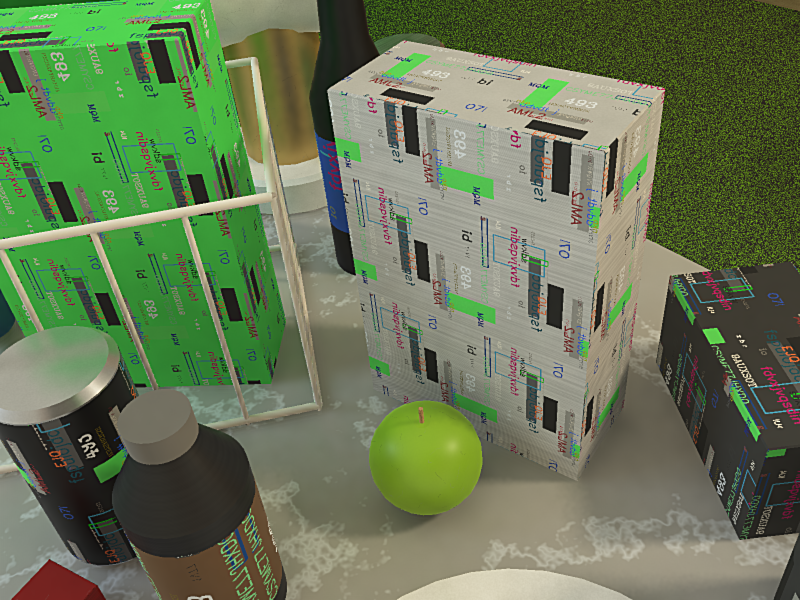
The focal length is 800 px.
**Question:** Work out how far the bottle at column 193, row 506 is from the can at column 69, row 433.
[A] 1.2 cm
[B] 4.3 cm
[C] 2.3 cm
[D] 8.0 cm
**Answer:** D

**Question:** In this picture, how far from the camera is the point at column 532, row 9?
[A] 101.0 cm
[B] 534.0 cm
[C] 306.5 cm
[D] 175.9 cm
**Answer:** C

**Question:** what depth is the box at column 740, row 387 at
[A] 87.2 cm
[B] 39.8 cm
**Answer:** B

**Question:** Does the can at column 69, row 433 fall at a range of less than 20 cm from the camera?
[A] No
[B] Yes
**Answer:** A

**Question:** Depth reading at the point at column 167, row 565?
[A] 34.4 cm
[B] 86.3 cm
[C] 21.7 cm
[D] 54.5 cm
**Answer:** A

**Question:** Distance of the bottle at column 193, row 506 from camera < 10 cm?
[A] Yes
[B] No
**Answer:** B

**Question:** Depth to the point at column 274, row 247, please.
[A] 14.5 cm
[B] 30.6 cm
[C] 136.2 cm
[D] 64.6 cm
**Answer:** D

